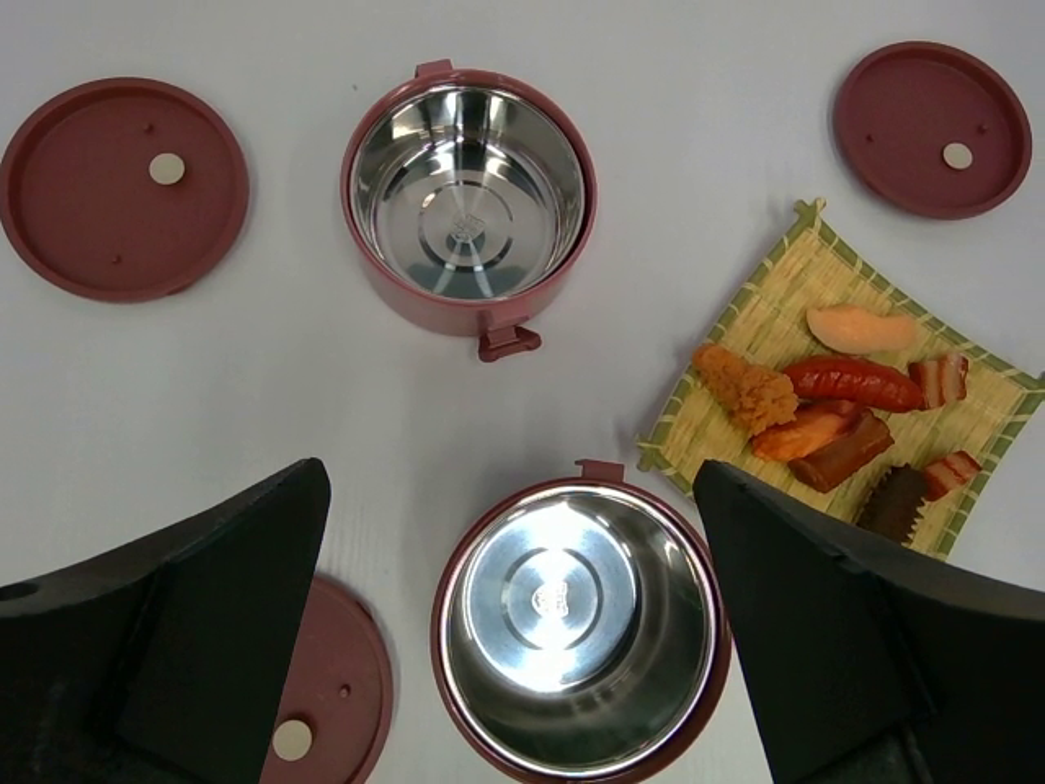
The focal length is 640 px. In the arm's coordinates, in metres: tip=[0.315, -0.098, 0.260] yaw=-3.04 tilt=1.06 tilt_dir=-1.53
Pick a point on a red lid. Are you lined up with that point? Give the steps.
Red lid: pixel (124, 187)
Where the gripper would land if lowered straight down: (471, 503)
Gap right in the picture ≈ -0.224 m
Gap up in the picture ≈ 0.191 m
Picture right, in the arm's axes = (cos(yaw), sin(yaw)) = (cos(-3.04), sin(-3.04)) = (-0.995, -0.101)
Picture up, in the arm's axes = (-sin(yaw), cos(yaw)) = (0.101, -0.995)
Move = gap right × picture right + gap up × picture up = -0.224 × (-0.995, -0.101) + 0.191 × (0.101, -0.995) = (0.242, -0.167) m
Target = tip + move = (0.315, -0.098) + (0.242, -0.167) = (0.557, -0.265) m
Length of the move = √(0.242² + (-0.167)²) = 0.294 m
Lined up (within 0.02 m)? 0.294 ≥ 0.02, so no
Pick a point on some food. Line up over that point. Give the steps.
Food: pixel (760, 399)
Where the gripper would land if lowered straight down: (471, 503)
Gap right in the picture ≈ 0.169 m
Gap up in the picture ≈ 0.064 m
Picture right, in the arm's axes = (cos(yaw), sin(yaw)) = (cos(-3.04), sin(-3.04)) = (-0.995, -0.101)
Picture up, in the arm's axes = (-sin(yaw), cos(yaw)) = (0.101, -0.995)
Move = gap right × picture right + gap up × picture up = 0.169 × (-0.995, -0.101) + 0.064 × (0.101, -0.995) = (-0.162, -0.081) m
Target = tip + move = (0.315, -0.098) + (-0.162, -0.081) = (0.153, -0.179) m
Length of the move = √((-0.162)² + (-0.081)²) = 0.181 m
Lined up before the move (within 0.02 m)? 0.181 ≥ 0.02, so no
